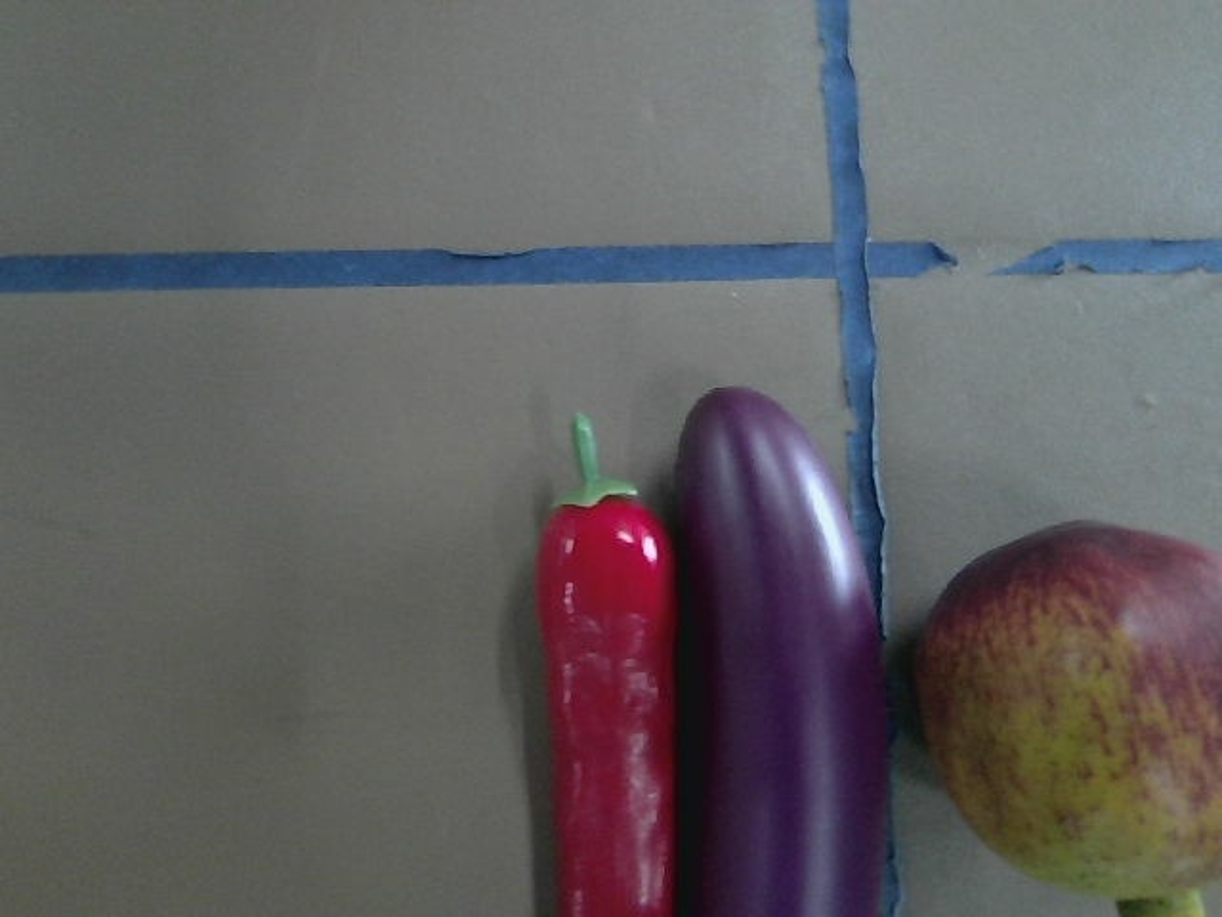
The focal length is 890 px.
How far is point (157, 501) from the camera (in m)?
0.22
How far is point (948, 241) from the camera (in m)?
0.24
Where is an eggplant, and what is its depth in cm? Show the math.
Pixel: (787, 705)
Edges: (699, 654), (880, 650)
Size in the image = √((880 − 699)² + (654 − 650)²) = 181 px
True size ≈ 4.0 cm
Distance = focal length × true size ÷ size in the image = 890 × 4.0 ÷ 181 = 19.7 cm
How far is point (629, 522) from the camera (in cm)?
19.6
